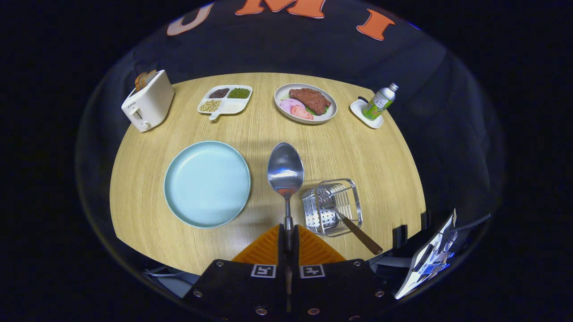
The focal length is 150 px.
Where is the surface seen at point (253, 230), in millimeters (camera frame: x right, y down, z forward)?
(-75, 152, 269)

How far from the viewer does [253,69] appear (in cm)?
51.9

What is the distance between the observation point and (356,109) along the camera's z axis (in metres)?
0.472

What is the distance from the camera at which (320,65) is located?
529 mm

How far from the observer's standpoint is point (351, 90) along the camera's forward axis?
0.556m

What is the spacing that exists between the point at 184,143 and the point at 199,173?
12.3 cm

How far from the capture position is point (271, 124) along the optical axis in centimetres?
38.8

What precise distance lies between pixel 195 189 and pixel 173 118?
1.009 ft

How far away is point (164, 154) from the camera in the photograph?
29.2 cm

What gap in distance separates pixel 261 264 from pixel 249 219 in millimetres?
229

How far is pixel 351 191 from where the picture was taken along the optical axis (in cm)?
33.7

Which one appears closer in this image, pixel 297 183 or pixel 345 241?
pixel 297 183

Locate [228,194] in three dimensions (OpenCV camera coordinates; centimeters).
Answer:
(-13.0, 6.7, 28.4)

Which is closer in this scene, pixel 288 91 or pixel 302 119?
pixel 302 119

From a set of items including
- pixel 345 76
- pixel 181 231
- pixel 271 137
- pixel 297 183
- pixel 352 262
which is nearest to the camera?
pixel 352 262

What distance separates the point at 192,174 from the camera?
0.282 m

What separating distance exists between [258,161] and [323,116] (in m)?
0.261
